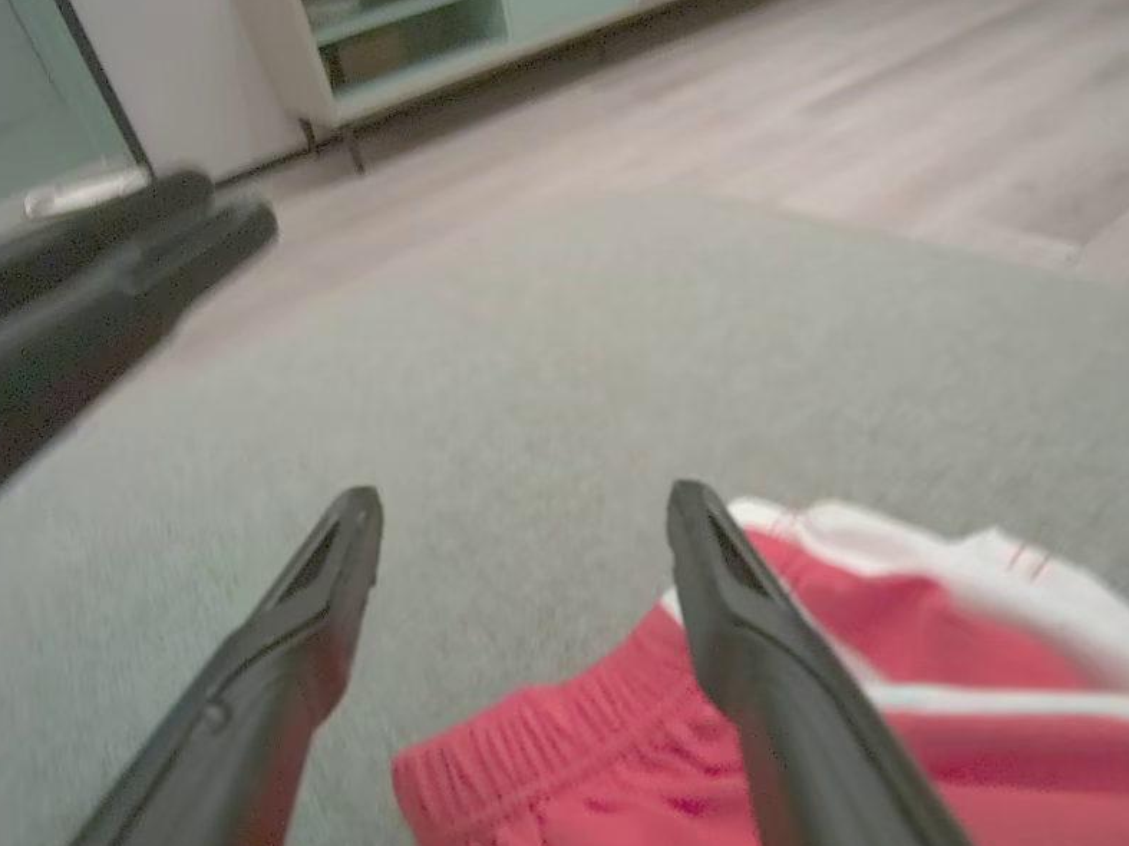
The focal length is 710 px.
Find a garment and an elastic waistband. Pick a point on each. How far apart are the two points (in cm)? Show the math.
Garment: at (606, 763), depth ≈ 13.4 cm
Elastic waistband: at (509, 756), depth ≈ 14.0 cm
Difference in the image plane ≈ 1.8 cm
Depth difference = 14.0 - 13.4 = 0.6 cm
Distance = √(difference in the image plane² + depth difference²) = √(1.8² + 0.6²) = 1.9 cm
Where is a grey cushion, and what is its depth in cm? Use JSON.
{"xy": [637, 340], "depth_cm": 30.2}
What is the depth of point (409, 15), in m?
1.830
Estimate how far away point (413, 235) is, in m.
1.475
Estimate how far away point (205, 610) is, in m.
0.240
